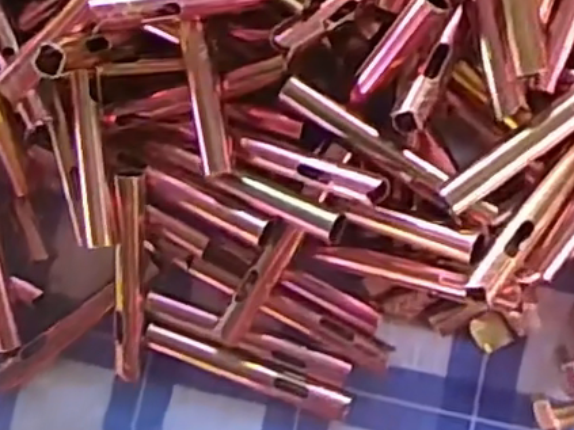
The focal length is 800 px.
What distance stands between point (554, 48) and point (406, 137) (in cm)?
5.5

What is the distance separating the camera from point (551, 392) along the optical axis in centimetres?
30.3

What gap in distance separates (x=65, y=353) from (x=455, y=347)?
0.155 meters

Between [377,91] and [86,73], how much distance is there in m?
0.106

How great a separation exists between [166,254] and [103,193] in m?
0.044

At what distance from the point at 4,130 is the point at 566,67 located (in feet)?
0.675

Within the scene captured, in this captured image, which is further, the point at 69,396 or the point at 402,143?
the point at 69,396

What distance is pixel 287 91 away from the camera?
281mm

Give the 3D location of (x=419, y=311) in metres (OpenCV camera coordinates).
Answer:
(0.049, 0.036, 0.305)

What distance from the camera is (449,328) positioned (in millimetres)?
302

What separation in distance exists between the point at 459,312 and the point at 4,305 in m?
0.177

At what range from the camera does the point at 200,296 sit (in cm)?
32.1

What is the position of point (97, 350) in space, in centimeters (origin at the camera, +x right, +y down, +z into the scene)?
(-7.8, 5.6, 32.3)

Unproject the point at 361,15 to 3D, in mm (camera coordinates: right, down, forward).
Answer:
(26, -70, 288)

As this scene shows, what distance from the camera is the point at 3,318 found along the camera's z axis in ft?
1.034

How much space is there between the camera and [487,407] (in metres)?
0.307

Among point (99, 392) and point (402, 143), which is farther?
point (99, 392)

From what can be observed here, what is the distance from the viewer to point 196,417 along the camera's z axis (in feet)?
1.060

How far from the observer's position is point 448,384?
30.9 centimetres

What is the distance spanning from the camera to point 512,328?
11.75 inches
